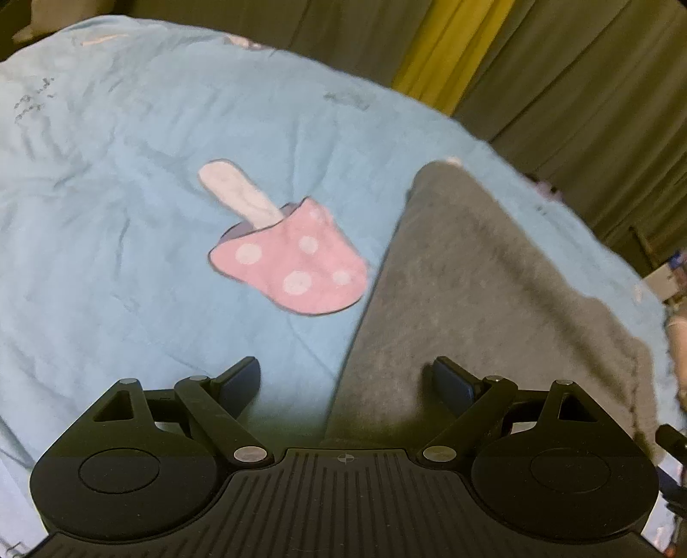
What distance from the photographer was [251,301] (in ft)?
0.62

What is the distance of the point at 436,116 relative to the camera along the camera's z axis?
1.588 ft

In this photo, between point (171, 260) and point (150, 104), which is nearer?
point (171, 260)

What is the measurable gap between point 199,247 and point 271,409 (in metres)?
0.11

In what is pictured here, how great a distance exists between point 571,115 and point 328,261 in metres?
1.29

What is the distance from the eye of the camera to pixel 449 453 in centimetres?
6.2

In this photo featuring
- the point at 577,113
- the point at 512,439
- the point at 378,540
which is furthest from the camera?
the point at 577,113

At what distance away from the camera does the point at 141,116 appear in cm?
23.4

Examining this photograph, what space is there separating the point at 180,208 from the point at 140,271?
58 millimetres

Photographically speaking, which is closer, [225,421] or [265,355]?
[225,421]

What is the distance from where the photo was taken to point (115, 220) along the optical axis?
174 mm

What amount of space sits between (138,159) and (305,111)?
0.647ft

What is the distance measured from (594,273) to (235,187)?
0.57 m

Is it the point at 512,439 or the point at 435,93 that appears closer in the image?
the point at 512,439

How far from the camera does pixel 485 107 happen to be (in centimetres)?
100.7

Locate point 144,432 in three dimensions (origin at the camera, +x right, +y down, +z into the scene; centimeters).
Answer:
(-4.9, 3.5, 6.0)

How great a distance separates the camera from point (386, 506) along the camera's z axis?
0.05 meters

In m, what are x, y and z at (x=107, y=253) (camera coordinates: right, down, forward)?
(-0.152, -0.021, 0.162)

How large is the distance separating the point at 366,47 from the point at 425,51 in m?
0.21

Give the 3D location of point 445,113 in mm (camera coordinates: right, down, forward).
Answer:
(355, -629, 1004)

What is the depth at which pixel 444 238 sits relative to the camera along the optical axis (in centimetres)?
23.1

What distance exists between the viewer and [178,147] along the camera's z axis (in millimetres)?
231

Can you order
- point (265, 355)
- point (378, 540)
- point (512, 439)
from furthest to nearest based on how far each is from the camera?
point (265, 355)
point (512, 439)
point (378, 540)
